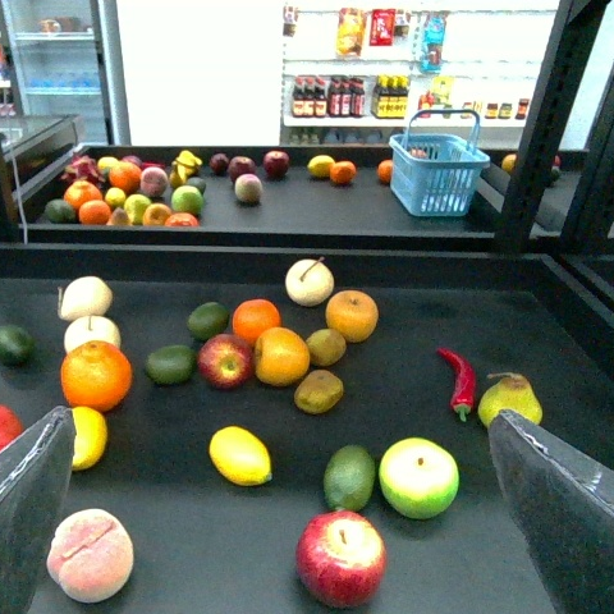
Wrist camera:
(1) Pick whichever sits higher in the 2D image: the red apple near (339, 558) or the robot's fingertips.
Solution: the robot's fingertips
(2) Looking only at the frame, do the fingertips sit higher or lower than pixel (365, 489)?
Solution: higher
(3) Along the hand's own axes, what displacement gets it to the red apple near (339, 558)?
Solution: right by 3.4 inches, down by 14.1 inches and forward by 8.4 inches
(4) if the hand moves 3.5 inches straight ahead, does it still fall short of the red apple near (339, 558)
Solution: yep
